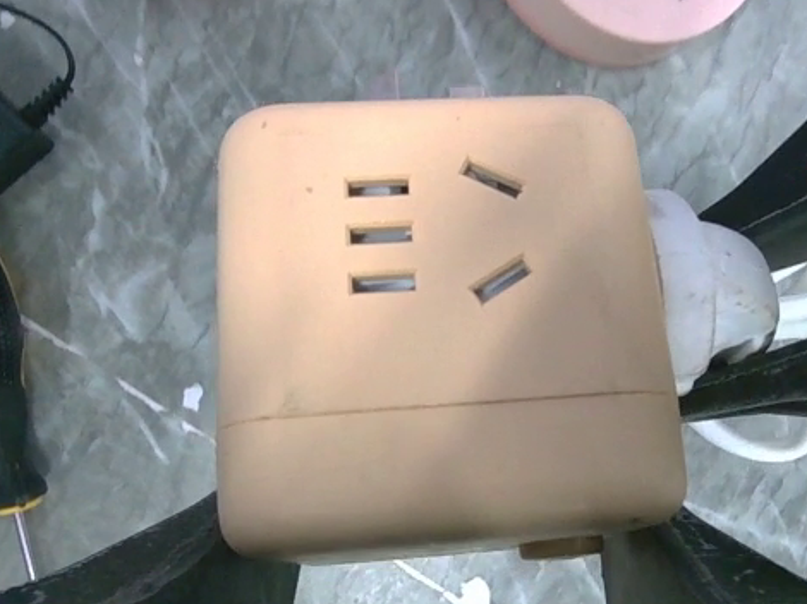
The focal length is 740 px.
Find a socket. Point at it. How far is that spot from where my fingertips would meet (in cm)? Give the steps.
Where the fingertips would meet: pixel (457, 467), depth ~ 14.9 cm
Socket: pixel (440, 325), depth ~ 8.9 cm
Ahead = object depth - fingertip depth = 8.9 - 14.9 = -6.0 cm
Right of the fingertips ~ 0.0 cm
Down from the fingertips ~ -2.4 cm
Total distance = sqrt(ahead**2 + right**2 + down**2) = sqrt((-6.0)**2 + 0.0**2 + (-2.4)**2) = 6.5 cm
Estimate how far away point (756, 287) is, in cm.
11.3
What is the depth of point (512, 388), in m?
0.09
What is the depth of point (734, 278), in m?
0.11
